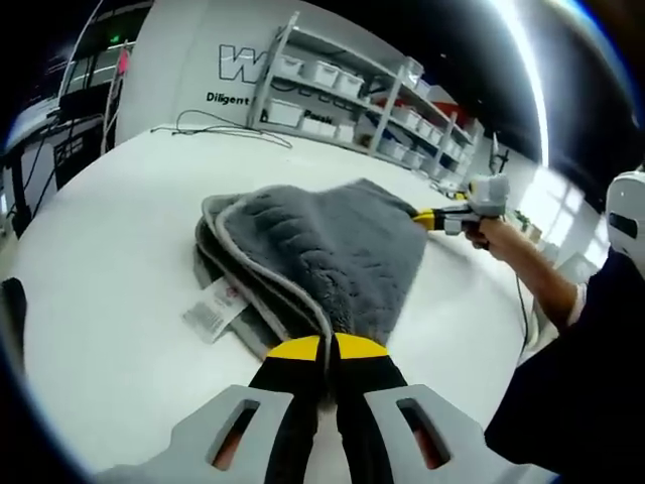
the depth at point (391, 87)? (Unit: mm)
2347 millimeters
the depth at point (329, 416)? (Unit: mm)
88 millimeters
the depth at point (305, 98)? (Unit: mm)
2308 millimeters
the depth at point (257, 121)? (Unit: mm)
1921 millimeters
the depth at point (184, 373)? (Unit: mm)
81 millimeters
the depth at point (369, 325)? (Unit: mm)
148 millimeters
